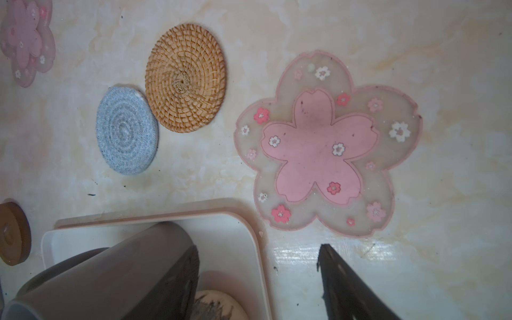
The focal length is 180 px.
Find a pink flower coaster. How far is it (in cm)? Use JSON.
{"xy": [322, 139], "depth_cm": 16.0}
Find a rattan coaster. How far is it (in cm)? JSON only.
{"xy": [185, 68], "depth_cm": 19.4}
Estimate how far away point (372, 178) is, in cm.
14.9
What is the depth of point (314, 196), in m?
0.17
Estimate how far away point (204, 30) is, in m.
0.18
